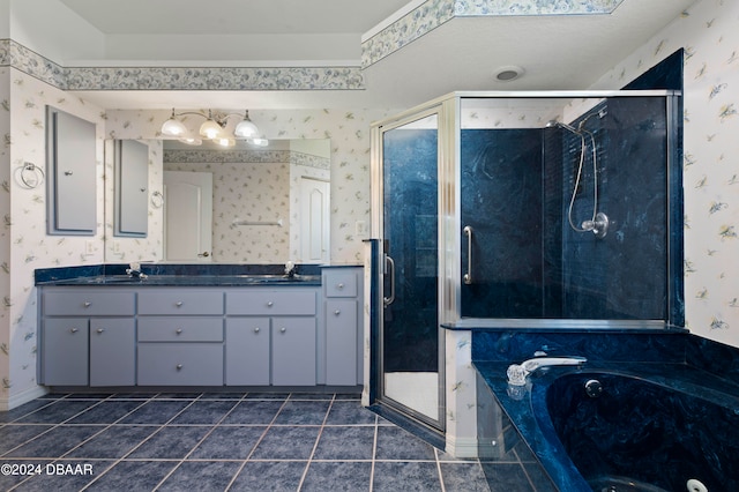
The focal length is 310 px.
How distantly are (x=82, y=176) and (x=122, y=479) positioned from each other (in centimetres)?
223

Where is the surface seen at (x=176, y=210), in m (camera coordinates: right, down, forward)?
(-1.65, -0.30, 2.67)

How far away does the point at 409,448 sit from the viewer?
167 centimetres

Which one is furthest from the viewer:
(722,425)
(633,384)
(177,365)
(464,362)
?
(177,365)

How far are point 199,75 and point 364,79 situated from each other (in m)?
1.23

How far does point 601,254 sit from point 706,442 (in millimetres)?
1077

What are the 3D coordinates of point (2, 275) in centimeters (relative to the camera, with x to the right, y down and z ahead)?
(-240, 19, 204)

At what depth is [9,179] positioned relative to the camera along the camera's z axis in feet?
6.73

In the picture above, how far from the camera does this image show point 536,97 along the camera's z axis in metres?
1.64

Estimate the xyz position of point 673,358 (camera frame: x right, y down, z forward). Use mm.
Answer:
(1445, 535, 1484)

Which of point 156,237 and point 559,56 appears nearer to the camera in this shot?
point 559,56

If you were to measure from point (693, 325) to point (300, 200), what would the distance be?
252 centimetres

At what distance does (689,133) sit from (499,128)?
100cm

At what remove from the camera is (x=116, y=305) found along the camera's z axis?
225 centimetres

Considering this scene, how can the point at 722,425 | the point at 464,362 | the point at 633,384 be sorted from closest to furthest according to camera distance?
the point at 722,425
the point at 633,384
the point at 464,362

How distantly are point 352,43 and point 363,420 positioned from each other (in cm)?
274

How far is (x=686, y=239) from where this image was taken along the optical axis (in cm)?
149

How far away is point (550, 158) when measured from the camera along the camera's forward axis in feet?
7.63

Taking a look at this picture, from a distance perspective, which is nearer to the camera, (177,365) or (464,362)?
(464,362)

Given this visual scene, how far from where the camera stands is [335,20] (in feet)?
7.56

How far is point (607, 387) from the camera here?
1288 mm

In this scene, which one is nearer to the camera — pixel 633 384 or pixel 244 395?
pixel 633 384

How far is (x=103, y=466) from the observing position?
153cm
